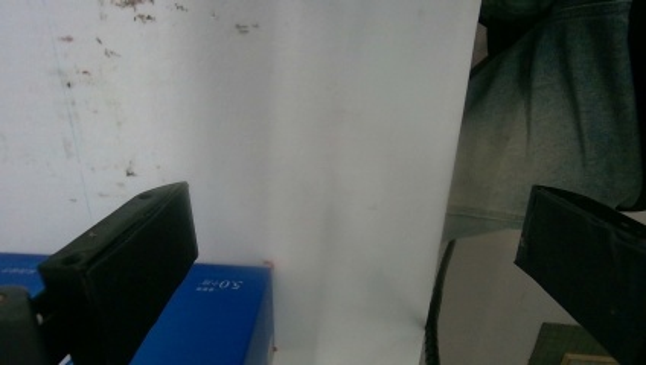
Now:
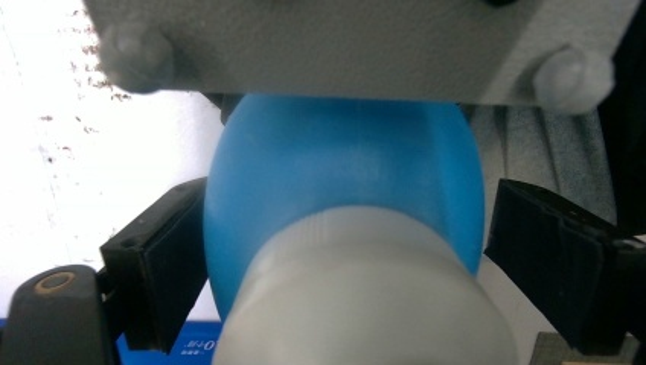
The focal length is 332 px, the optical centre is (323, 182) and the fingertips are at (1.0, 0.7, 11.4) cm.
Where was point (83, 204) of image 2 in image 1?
[100, 134]
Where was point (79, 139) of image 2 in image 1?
[100, 62]
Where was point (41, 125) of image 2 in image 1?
[61, 46]
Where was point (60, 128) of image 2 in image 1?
[80, 50]
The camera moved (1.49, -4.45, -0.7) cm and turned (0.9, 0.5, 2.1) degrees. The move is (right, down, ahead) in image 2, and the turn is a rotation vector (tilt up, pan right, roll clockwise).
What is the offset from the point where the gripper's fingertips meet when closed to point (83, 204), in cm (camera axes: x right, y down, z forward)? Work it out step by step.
Match in image 1: (100, 134)
Lens distortion: small
With the camera's turn undone = (100, 134) rotated by (-0.9, -0.5, -2.1) degrees = (95, 147)
Parallax in y = 147 - 204 = -57 px
Pixels from centre = 147 - 182 = -35 px
Depth = (focal length * move down - pixels from centre * move ahead) / parallax = (332 * (-4.45) - (-35) * (-0.7)) / (-57) = (-1477.4 - 24.5) / (-57) = -1501.9 / (-57) = 26.3 cm
Right of the camera ~ -19.3 cm
Down from the camera ~ 1.7 cm
From the fingertips = (right, down, depth) - fingertips = (-19.3, 1.7, 26.3) - (1.0, 0.7, 11.4) = (-20.3, 1.0, 14.9) cm
If I closed now, would that point be between the fingertips? no
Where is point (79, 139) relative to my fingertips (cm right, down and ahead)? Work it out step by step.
Match in image 1: (100, 62)
Lens distortion: small
With the camera's turn undone = (100, 62) rotated by (-0.9, -0.5, -2.1) degrees = (93, 75)
Parallax in y = 75 - 139 = -64 px
Pixels from centre = 75 - 182 = -107 px
Depth = (focal length * move down - pixels from centre * move ahead) / parallax = (332 * (-4.45) - (-107) * (-0.7)) / (-64) = (-1477.4 - 74.9) / (-64) = -1552.3 / (-64) = 24.3 cm
Right of the camera ~ -18.1 cm
Down from the camera ~ -3.2 cm
From the fingertips = (right, down, depth) - fingertips = (-18.1, -3.2, 24.3) - (1.0, 0.7, 11.4) = (-19.1, -3.9, 12.9) cm
If I closed now, would that point be between the fingertips? no
